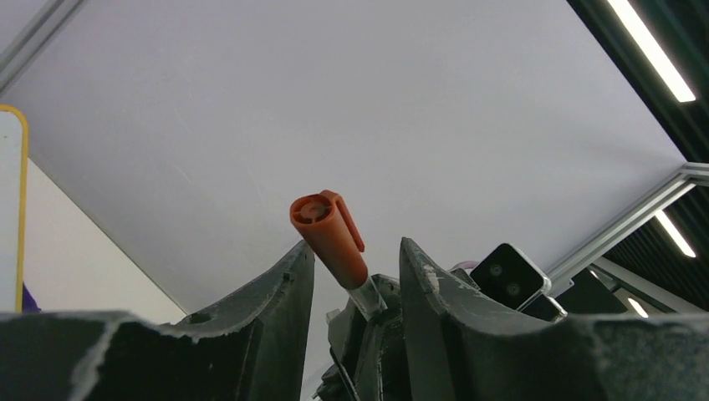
The arm's lateral step to align the jaws with the whiteboard at (13,124) is 34.7cm to the left.
For the fingertips to be even with the whiteboard at (13,124), the arm must advance 21.2cm.
